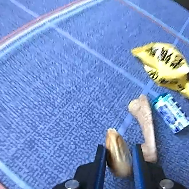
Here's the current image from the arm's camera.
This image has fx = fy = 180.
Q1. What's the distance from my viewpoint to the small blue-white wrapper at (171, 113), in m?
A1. 0.17m

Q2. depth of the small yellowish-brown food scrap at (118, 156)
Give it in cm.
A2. 12cm

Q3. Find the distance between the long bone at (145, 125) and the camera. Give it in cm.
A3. 15cm

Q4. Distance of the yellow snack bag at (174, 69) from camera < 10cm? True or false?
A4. false

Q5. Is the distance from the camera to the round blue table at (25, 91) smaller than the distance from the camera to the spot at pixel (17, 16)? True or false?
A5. true

